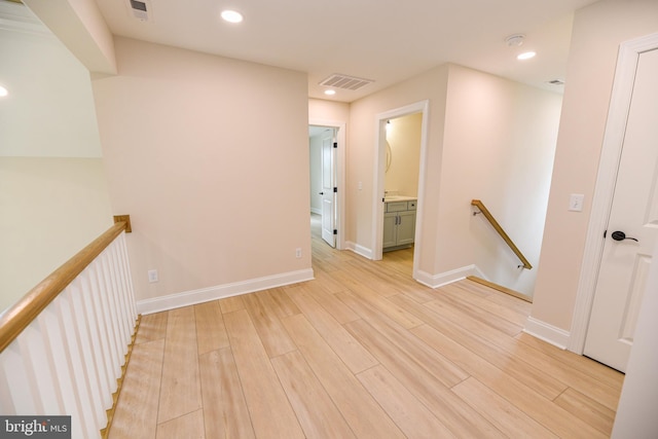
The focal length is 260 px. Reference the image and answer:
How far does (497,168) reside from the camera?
3.31 metres

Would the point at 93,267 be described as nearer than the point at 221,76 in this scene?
Yes

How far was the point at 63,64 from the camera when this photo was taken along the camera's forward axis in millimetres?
2432

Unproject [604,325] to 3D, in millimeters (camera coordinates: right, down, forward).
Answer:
(1959, 754, 1856)

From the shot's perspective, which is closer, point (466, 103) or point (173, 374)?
point (173, 374)

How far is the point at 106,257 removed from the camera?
1690 millimetres

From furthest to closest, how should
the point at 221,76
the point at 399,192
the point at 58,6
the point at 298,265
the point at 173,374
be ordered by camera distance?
the point at 399,192, the point at 298,265, the point at 221,76, the point at 173,374, the point at 58,6

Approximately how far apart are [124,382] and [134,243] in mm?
1218

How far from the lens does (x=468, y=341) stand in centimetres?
212

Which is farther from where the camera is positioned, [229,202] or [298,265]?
[298,265]

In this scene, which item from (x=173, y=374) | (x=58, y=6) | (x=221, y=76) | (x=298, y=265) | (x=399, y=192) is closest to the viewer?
(x=58, y=6)

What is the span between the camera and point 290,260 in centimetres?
322

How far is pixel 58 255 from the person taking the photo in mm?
3025

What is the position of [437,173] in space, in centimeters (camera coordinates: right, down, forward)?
(122, -52, 294)

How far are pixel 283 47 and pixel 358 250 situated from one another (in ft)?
10.1

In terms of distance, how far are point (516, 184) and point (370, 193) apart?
6.55ft

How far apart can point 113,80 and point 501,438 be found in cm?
364

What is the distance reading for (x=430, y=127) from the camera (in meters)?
2.96

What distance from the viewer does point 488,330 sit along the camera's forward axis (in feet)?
7.47

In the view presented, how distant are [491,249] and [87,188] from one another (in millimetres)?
5058

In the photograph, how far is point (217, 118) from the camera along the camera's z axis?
2.60 meters

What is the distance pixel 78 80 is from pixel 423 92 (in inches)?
140

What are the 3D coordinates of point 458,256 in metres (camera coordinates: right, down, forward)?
(1.61, 0.46, 3.25)
